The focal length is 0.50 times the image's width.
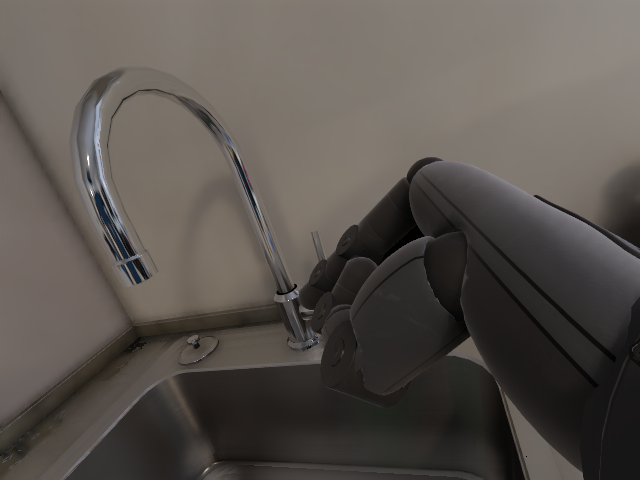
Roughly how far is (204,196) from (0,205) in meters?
0.312

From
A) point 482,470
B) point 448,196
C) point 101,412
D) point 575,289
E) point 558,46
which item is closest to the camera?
point 575,289

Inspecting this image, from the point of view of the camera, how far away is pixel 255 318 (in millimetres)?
562

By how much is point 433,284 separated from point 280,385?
1.366 feet

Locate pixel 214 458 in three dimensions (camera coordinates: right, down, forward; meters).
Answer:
(-0.169, 0.351, 0.527)

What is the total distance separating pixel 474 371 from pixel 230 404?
0.344 m

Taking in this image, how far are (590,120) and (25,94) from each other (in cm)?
78.4

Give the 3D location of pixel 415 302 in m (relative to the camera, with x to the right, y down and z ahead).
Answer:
(0.024, 0.016, 0.084)

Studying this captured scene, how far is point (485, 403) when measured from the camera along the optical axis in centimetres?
34.7

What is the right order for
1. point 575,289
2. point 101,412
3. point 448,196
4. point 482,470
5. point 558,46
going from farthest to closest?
point 101,412
point 482,470
point 558,46
point 448,196
point 575,289

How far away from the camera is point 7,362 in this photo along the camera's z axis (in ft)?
1.561

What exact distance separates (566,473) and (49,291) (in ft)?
2.284

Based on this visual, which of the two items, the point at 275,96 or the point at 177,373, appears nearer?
the point at 275,96

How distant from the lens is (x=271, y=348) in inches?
18.69

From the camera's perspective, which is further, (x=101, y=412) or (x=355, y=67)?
(x=101, y=412)

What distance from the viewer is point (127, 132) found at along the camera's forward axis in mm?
502

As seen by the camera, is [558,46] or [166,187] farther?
[166,187]

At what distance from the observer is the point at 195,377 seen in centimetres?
49.0

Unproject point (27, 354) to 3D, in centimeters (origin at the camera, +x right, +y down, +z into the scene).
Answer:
(-44.5, 17.4, 49.9)

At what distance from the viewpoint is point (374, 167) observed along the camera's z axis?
1.393ft

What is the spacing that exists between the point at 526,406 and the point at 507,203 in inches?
1.78

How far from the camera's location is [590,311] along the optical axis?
5.3 centimetres

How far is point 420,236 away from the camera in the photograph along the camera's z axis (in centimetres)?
15.3
